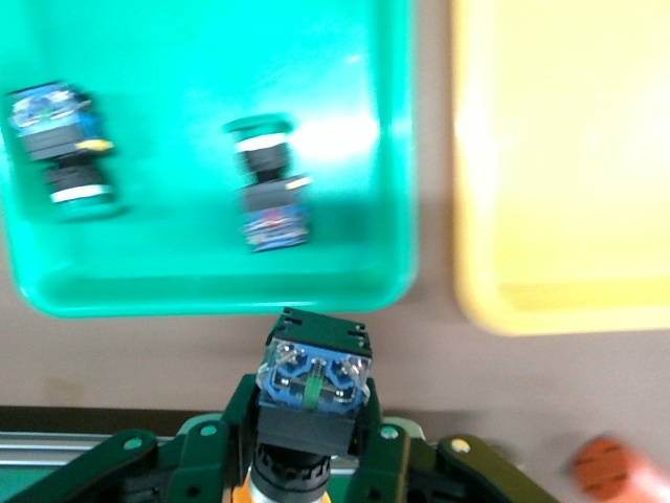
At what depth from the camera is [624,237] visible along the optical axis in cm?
26.5

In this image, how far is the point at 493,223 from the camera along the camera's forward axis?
0.265m

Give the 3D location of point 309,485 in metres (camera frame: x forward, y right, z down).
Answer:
(0.134, -0.009, 0.078)

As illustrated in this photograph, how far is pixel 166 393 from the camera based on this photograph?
29.7 centimetres

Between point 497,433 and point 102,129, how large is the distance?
0.348 meters

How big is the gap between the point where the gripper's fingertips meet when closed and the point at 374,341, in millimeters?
127

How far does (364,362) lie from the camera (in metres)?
0.132

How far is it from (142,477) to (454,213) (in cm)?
22.3

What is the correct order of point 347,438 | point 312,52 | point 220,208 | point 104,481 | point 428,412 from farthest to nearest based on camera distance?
1. point 428,412
2. point 220,208
3. point 312,52
4. point 347,438
5. point 104,481

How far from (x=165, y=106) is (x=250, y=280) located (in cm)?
12.5

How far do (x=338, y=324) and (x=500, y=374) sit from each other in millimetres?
190

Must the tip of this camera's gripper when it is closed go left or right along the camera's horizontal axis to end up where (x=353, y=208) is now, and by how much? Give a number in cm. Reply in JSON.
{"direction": "right", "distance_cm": 2.1}

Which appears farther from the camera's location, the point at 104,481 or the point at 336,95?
the point at 336,95

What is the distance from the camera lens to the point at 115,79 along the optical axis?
25.6 cm

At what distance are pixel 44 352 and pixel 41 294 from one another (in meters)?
0.059

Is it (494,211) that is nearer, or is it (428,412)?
(494,211)

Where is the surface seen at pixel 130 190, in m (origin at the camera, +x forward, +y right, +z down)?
(0.269, -0.139, -0.042)

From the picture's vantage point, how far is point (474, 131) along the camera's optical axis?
0.754ft

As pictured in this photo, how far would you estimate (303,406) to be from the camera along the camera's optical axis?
0.127m

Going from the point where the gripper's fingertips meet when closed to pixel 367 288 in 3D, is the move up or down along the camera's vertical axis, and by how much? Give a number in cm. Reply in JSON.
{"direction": "up", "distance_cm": 3.7}

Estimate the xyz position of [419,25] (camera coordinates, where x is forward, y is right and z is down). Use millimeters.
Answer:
(243, 49, -138)

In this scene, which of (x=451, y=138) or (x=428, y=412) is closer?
(x=451, y=138)

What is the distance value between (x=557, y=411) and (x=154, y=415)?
11.74 inches

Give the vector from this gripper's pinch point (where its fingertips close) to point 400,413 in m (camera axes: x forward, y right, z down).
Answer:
(0.133, 0.057, 0.058)

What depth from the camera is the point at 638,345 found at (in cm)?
28.2

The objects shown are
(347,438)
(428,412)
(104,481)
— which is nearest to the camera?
(104,481)

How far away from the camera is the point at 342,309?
0.258 m
